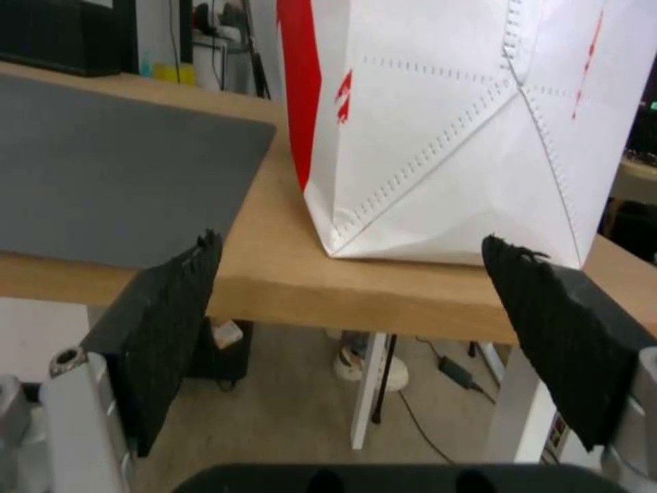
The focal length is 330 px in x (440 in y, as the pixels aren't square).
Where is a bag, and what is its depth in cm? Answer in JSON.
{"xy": [452, 122], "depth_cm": 19.5}
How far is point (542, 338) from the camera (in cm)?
9.8
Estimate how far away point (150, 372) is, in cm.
8.2
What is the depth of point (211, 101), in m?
0.619
